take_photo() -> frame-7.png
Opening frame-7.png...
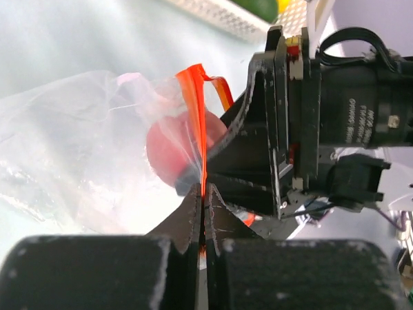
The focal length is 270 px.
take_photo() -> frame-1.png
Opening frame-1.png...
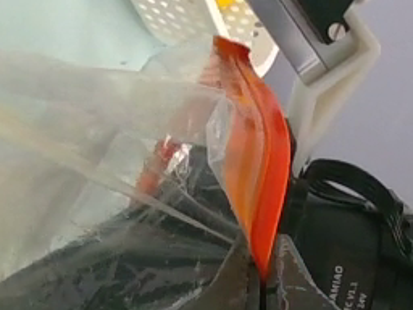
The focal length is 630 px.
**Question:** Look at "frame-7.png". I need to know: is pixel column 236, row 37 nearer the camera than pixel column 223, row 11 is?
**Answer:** No.

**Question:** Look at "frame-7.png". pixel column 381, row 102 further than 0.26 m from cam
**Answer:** No.

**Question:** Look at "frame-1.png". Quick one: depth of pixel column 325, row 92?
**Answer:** 0.196 m.

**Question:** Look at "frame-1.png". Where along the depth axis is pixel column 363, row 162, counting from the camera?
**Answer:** 0.766 m.

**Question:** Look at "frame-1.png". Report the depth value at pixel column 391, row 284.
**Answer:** 0.198 m.

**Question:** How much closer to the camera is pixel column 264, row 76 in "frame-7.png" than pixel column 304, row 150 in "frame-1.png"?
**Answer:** 0.068 m.

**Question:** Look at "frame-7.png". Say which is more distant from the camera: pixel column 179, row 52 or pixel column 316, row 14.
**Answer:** Pixel column 179, row 52.

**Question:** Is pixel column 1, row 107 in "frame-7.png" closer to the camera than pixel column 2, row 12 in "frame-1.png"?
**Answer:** Yes.

